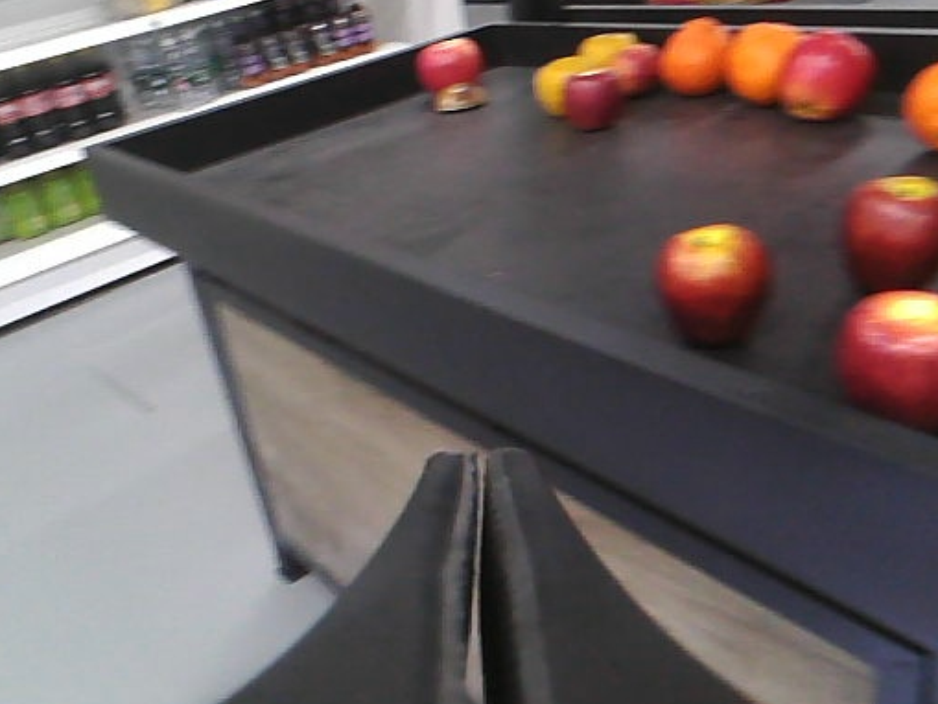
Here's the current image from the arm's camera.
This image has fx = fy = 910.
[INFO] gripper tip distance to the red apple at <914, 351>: 0.43 m
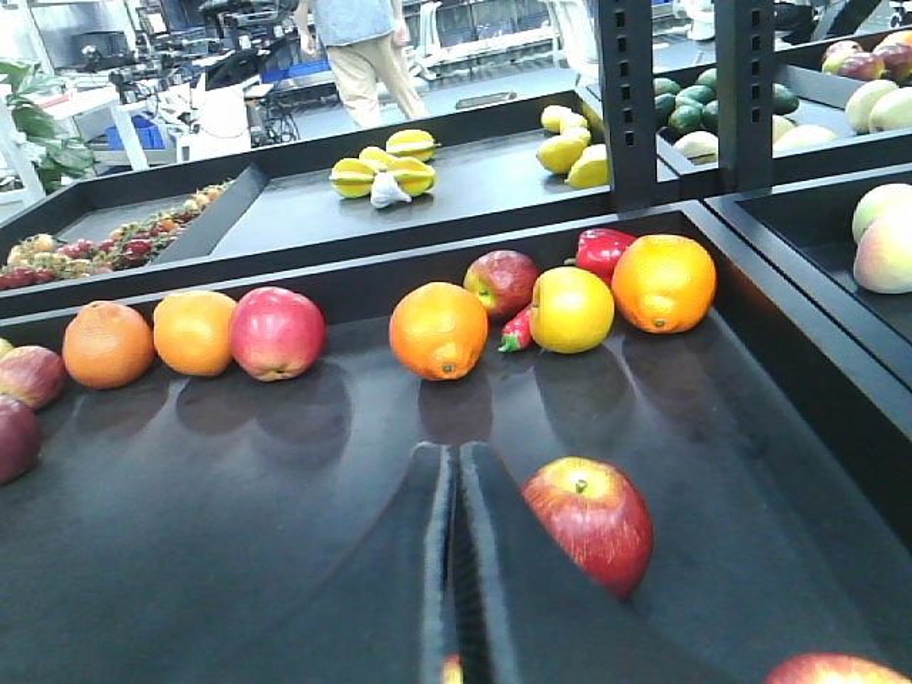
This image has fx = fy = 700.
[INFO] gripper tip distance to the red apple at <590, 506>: 0.28 m
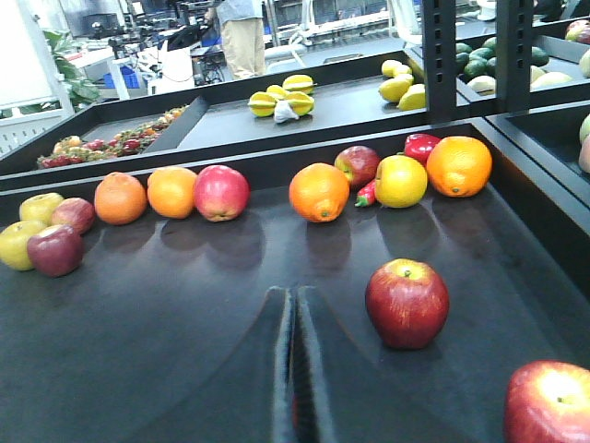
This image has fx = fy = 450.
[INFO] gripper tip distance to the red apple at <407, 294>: 0.32 m
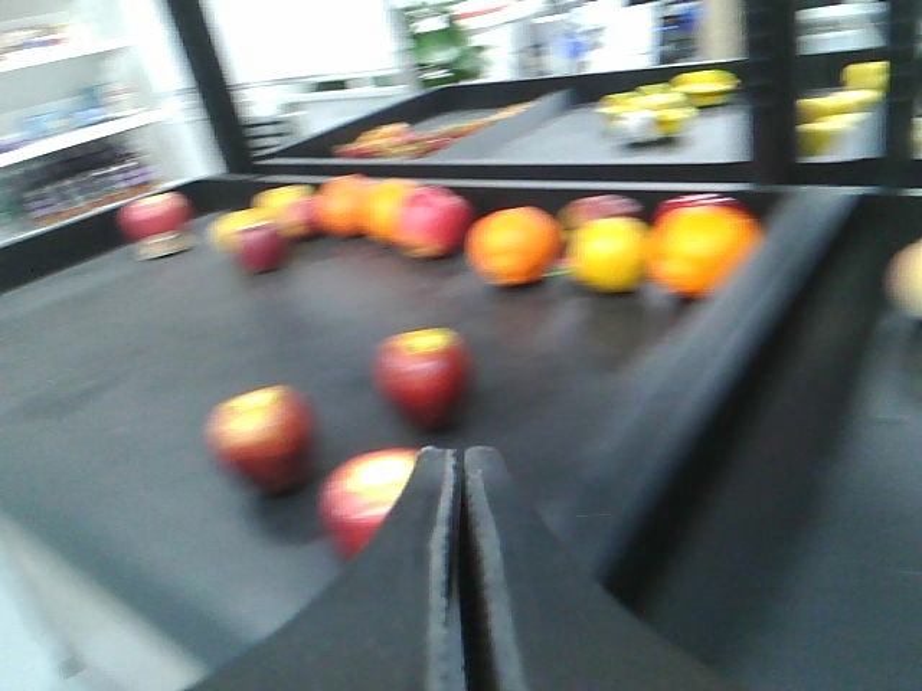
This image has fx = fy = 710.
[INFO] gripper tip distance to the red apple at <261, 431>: 0.44 m
